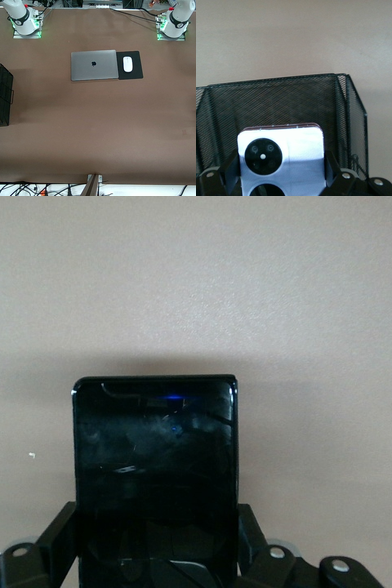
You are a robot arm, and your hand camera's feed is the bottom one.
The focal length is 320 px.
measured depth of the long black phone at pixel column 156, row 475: 129 millimeters
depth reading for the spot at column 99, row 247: 180 millimeters
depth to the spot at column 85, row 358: 190 millimeters
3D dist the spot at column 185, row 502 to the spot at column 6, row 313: 154 millimeters
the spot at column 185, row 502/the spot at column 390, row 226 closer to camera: the spot at column 185, row 502
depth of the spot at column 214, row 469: 129 millimeters
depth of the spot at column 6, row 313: 185 millimeters
